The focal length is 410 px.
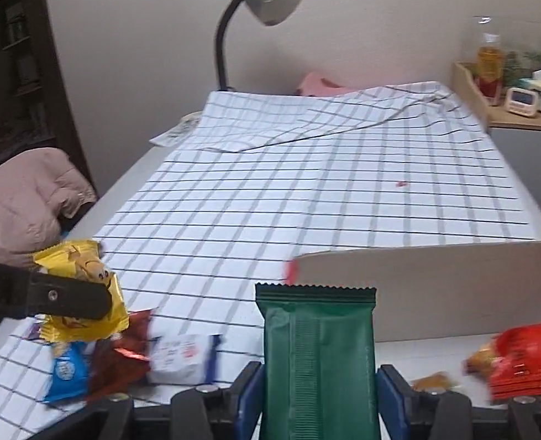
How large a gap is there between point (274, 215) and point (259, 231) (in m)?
0.044

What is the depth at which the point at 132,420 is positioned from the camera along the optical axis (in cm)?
8.3

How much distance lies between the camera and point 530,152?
81.2cm

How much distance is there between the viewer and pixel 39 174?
3.714 feet

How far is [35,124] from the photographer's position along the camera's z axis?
3.106 meters

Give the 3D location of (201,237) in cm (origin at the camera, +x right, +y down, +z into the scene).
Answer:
(-10.1, 2.4, 60.0)

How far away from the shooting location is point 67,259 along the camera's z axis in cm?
18.9

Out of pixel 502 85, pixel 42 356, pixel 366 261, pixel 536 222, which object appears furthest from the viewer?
pixel 502 85

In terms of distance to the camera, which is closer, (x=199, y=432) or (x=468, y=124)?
(x=199, y=432)

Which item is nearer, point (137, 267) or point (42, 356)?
point (42, 356)

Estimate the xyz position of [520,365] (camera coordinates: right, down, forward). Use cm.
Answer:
(18.4, 10.4, 25.0)

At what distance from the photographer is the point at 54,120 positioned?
2.724m

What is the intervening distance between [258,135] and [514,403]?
849 mm

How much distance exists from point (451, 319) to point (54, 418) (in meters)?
0.420

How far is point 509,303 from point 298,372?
30.9cm

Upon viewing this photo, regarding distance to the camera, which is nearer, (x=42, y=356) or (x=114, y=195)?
(x=42, y=356)

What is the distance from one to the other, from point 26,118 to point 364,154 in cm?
347.1

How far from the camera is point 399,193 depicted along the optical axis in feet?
2.049

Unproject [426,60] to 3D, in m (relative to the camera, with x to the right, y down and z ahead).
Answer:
(0.433, -0.475, 1.071)

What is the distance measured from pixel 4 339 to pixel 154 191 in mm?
392

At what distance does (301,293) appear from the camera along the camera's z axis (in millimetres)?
142

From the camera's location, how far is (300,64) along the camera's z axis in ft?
3.789

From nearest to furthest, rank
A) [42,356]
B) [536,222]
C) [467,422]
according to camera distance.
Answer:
[467,422]
[42,356]
[536,222]
